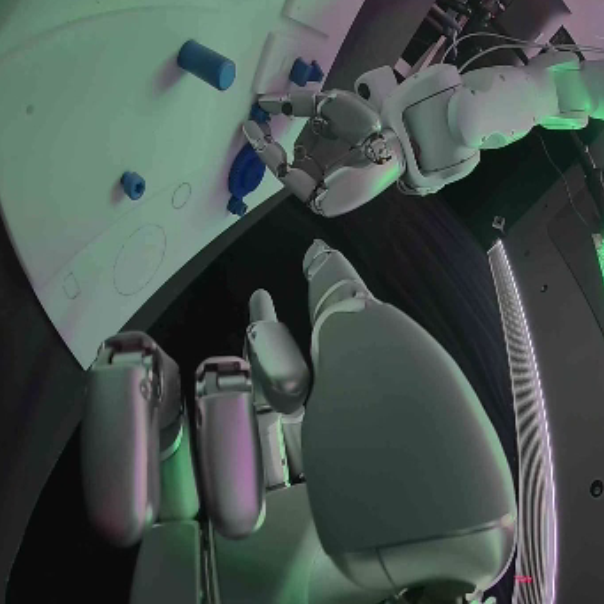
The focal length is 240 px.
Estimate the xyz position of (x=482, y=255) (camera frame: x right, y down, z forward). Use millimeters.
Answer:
(2275, -545, 2499)

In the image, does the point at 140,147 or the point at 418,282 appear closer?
the point at 140,147

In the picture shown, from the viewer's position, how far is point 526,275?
1.943 meters

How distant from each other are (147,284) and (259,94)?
19.3cm

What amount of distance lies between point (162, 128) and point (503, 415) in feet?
6.362

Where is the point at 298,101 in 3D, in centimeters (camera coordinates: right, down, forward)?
(-0.7, -15.0, 19.9)

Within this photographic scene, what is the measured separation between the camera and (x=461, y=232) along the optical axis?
2274mm

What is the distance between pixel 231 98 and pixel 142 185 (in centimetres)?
10.9

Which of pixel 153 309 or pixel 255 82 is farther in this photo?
pixel 153 309

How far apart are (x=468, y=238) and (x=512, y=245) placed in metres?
0.780

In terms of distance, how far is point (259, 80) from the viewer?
0.651ft

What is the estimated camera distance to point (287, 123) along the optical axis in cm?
30.6

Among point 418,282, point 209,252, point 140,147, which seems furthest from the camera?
point 418,282

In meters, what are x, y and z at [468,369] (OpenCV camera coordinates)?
(0.957, 0.292, 1.139)

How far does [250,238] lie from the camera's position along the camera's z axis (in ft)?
1.560

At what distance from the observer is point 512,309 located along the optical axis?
1904 mm

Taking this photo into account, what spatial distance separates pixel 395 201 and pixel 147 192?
1676 mm

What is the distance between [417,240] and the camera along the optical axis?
146.7 centimetres

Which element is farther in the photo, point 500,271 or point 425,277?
point 500,271

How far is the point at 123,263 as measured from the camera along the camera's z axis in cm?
17.9

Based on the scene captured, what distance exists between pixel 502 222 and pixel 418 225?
6.983ft

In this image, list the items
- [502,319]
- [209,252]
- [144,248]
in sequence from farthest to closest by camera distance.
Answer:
[502,319] → [209,252] → [144,248]

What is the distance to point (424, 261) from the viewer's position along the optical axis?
139.2 cm
